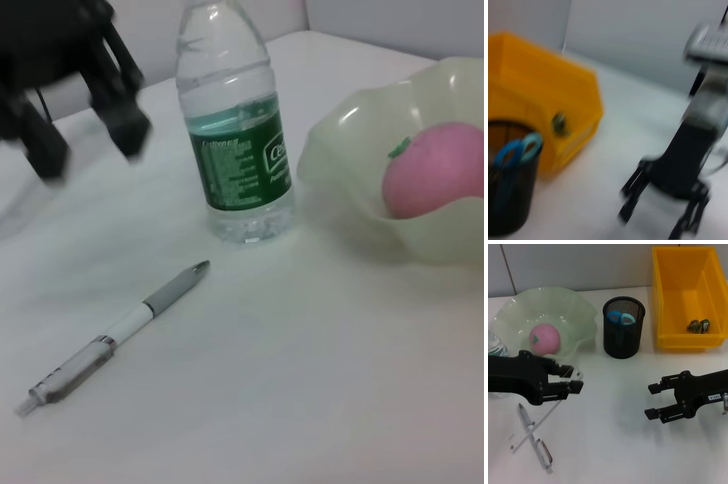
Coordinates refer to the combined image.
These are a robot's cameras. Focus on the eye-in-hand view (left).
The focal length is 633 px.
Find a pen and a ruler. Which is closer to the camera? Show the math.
Pen: pixel (119, 342), depth: about 36.9 cm
Ruler: pixel (7, 214), depth: about 58.1 cm
Depths: 36.9 < 58.1
Closer: pen
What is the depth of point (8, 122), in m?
0.28
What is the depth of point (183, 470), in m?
0.28
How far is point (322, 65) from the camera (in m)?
0.70
